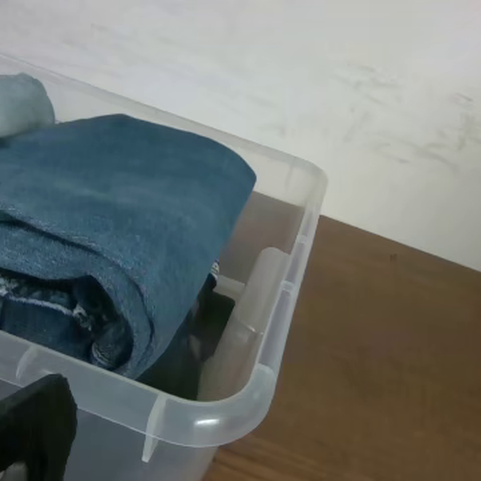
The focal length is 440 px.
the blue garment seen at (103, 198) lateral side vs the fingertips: left
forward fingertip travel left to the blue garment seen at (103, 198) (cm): 13.8
